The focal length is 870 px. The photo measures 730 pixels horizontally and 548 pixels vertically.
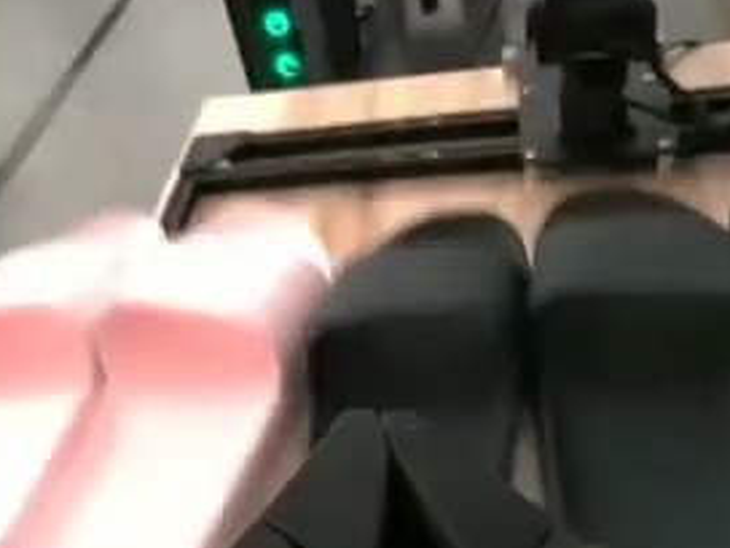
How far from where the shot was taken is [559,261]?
0.368 meters

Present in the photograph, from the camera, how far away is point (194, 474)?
0.357 metres

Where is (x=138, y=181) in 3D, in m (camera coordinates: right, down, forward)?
(-0.701, -0.283, 2.651)

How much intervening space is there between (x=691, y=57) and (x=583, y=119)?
159mm

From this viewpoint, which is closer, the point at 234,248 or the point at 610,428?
the point at 610,428

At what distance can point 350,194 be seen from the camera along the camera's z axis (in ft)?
2.615

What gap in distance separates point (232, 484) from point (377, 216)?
17.40 inches

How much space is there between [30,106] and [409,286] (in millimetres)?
3162

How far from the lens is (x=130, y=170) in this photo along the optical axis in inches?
107.00

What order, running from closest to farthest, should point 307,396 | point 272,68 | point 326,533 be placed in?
1. point 326,533
2. point 307,396
3. point 272,68

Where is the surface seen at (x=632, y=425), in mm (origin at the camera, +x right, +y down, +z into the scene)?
(98, 56, 325)

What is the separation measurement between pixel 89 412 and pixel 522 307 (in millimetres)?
203

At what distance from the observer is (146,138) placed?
2846mm

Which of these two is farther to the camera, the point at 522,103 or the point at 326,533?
the point at 522,103

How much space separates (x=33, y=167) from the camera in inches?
112.03

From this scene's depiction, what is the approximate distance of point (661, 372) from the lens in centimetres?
33.2

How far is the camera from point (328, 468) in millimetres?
87

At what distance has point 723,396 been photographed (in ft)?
1.065

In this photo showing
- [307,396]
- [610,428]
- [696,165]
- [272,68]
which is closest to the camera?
[610,428]

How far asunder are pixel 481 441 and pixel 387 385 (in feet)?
0.143

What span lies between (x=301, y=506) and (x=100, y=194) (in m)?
2.695

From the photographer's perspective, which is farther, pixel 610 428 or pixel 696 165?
pixel 696 165

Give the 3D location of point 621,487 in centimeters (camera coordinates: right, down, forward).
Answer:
(9.1, 7.6, 31.3)
